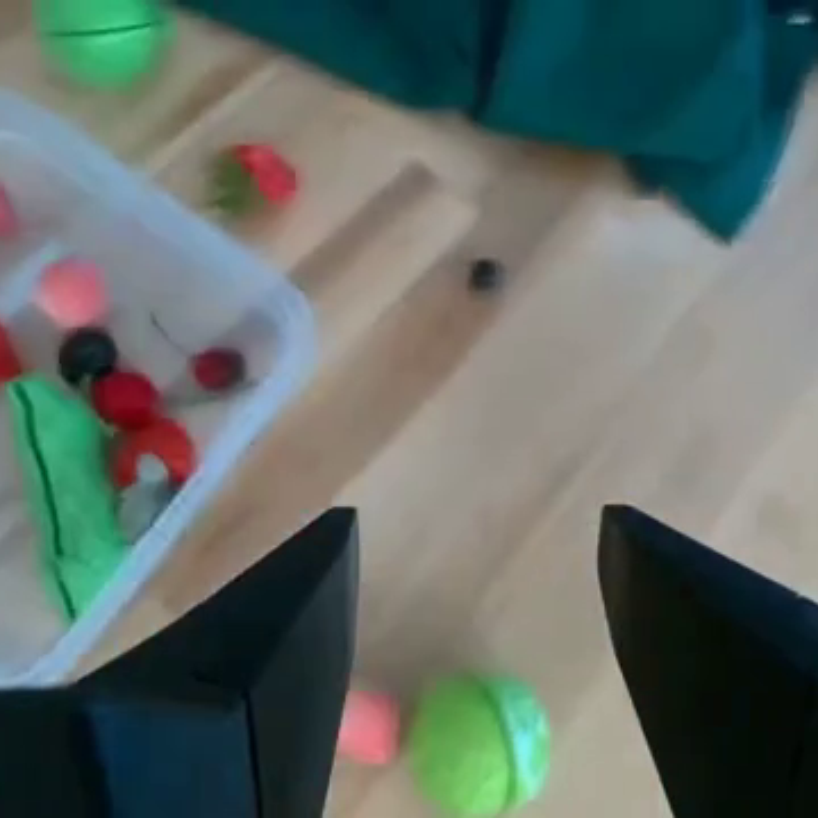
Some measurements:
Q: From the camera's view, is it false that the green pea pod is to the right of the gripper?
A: Yes.
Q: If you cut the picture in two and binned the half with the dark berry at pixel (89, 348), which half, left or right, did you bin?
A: Left.
